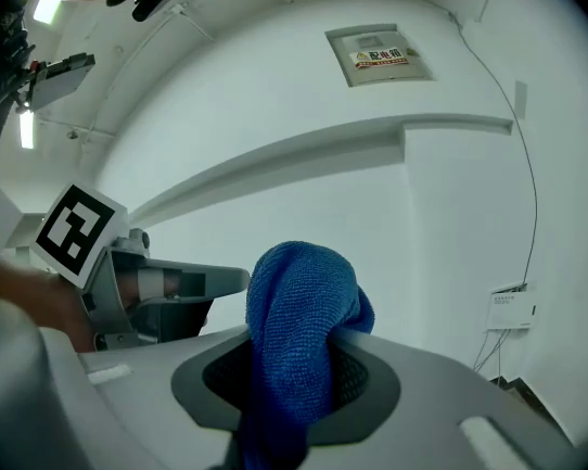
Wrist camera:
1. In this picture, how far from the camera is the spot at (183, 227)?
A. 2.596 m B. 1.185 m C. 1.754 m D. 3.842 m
B
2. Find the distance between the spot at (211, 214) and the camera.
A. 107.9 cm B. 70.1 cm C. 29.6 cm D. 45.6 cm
A
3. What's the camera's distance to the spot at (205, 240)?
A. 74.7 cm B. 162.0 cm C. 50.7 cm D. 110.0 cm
D
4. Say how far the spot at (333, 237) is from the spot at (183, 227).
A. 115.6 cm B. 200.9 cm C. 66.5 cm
A
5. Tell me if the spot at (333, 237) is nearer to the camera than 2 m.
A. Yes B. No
A
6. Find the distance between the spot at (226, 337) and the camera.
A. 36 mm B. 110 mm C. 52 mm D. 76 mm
D
